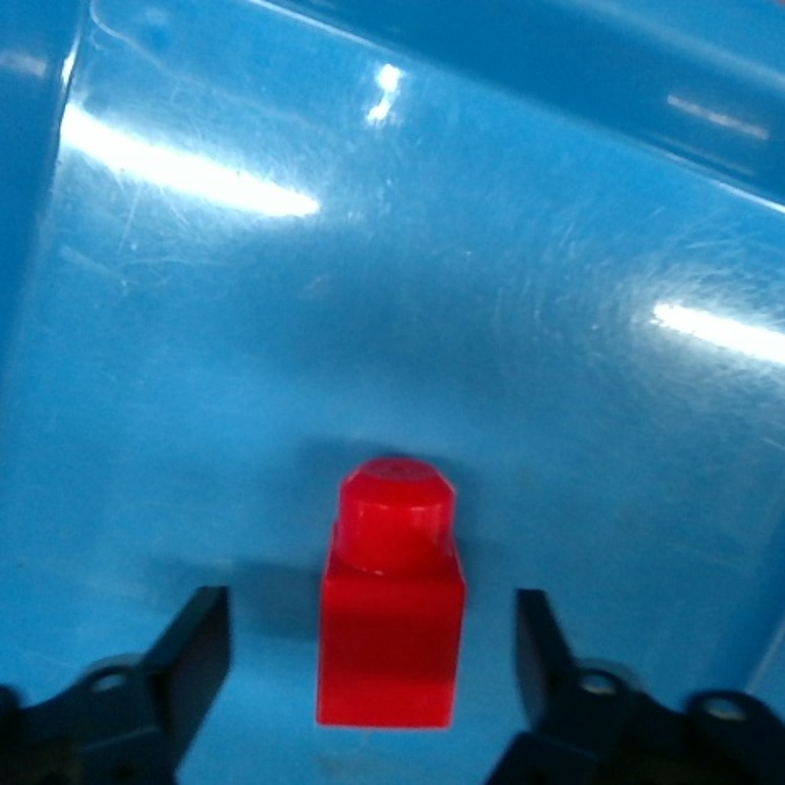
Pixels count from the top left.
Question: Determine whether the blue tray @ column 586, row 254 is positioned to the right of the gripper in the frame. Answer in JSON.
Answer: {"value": true}

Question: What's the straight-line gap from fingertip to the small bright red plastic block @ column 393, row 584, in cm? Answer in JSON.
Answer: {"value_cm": 3.7}

